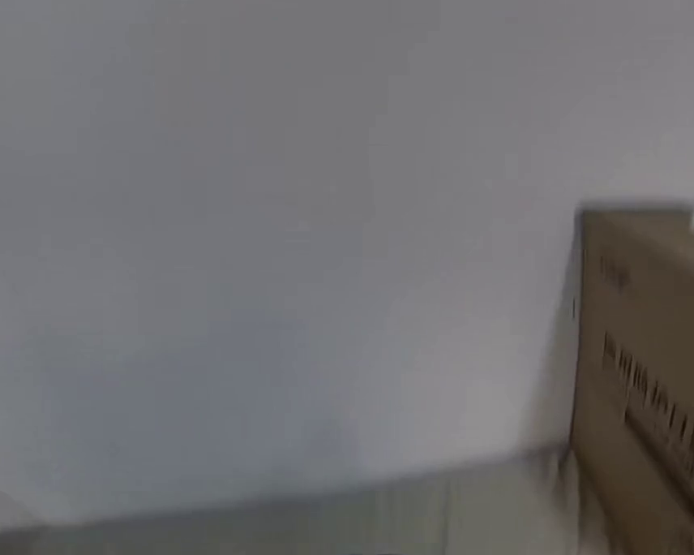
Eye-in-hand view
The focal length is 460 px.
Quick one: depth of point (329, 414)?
About 816 mm.
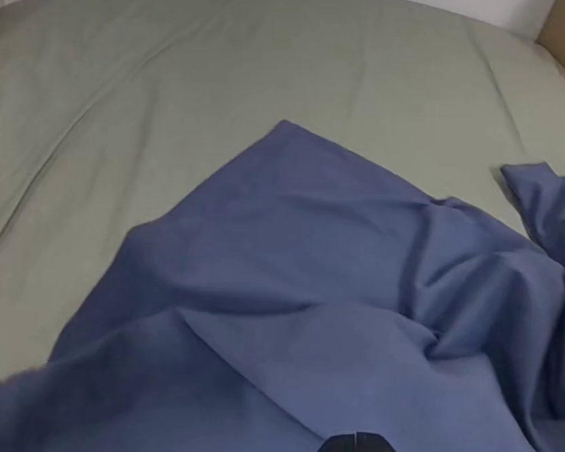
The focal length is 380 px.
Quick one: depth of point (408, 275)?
About 260 mm.
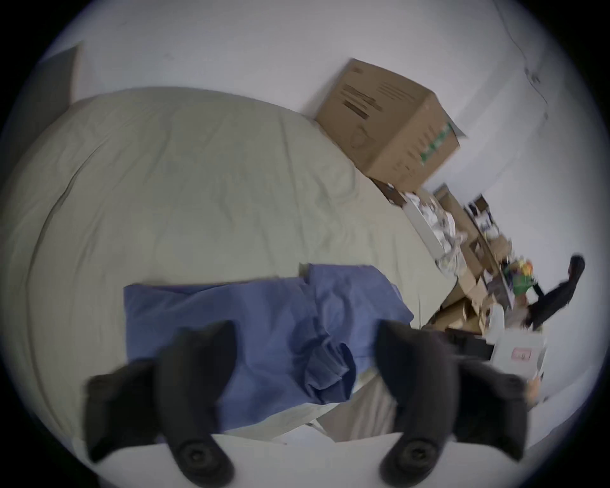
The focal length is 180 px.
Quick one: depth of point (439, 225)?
About 666 mm.
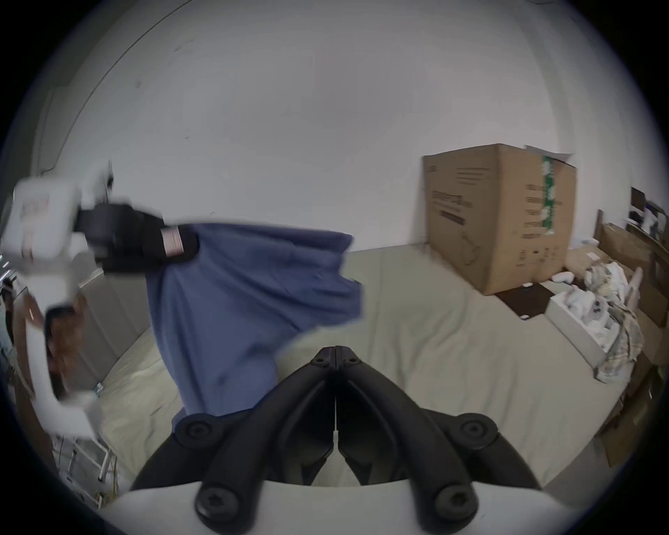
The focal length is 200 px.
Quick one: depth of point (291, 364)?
About 455 mm.
